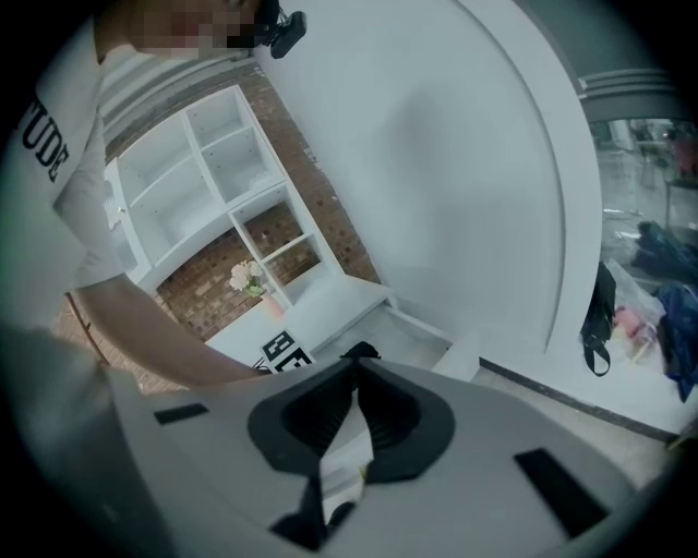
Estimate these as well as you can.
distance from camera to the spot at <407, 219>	68.5 centimetres
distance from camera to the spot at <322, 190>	99.4 centimetres
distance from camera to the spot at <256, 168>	73.0 centimetres
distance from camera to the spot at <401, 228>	74.6 centimetres
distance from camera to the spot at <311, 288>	79.4 centimetres
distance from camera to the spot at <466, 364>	25.1 centimetres
